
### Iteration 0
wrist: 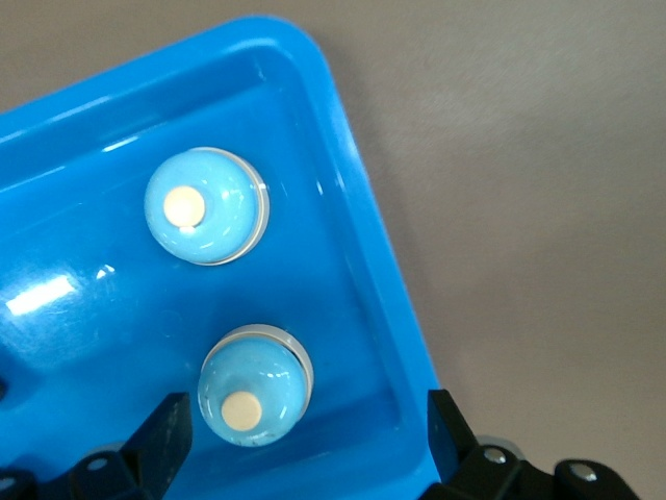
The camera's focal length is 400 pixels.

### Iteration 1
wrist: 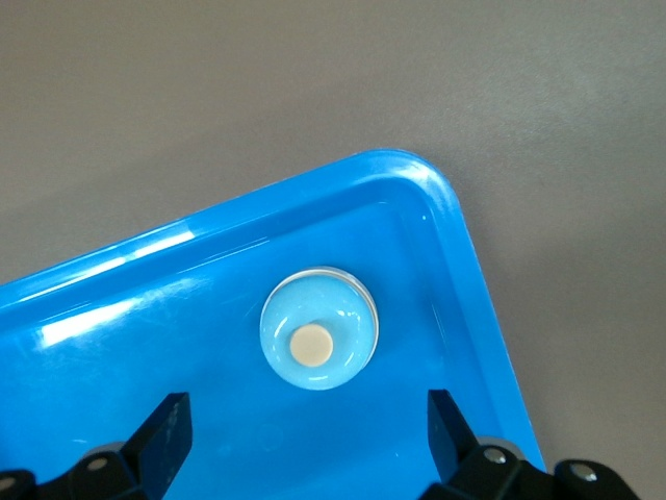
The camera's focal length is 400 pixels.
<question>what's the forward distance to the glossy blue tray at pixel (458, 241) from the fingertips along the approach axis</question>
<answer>around 0.034 m</answer>
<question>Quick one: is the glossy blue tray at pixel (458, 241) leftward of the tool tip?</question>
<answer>no</answer>
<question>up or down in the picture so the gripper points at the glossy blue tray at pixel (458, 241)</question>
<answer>up</answer>
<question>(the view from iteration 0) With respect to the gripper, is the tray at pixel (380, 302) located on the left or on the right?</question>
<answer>right</answer>
